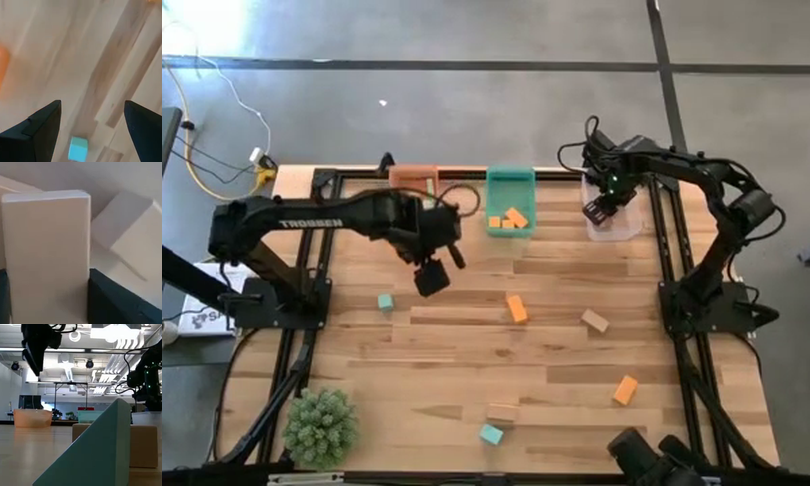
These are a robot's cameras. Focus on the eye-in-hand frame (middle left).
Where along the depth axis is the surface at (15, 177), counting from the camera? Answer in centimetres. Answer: 13.0 centimetres
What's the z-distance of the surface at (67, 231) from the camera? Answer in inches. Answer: 3.6 inches
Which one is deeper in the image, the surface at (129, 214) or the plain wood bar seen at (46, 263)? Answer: The surface at (129, 214)
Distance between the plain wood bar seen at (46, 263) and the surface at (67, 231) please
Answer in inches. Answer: 0.5 inches
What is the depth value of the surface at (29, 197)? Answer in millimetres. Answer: 88 millimetres
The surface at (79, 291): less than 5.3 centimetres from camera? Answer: No
